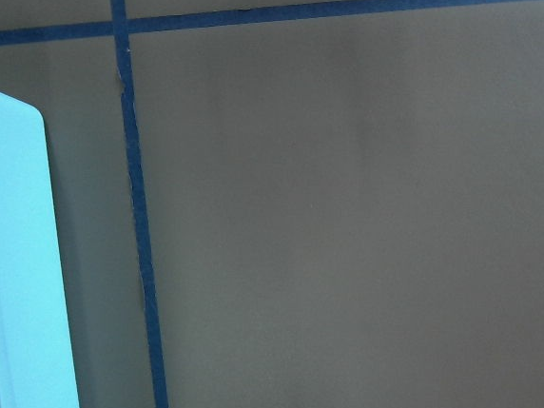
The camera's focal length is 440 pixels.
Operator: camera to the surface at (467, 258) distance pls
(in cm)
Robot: 33.3 cm
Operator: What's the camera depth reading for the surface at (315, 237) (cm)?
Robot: 33.1 cm
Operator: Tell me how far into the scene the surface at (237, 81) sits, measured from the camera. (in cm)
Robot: 31.9 cm
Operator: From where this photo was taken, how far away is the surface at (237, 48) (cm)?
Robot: 31.7 cm
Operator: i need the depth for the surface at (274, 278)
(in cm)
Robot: 33.3 cm
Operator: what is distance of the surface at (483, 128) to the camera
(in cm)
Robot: 32.4 cm
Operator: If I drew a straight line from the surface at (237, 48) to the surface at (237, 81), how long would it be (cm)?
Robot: 2.4 cm
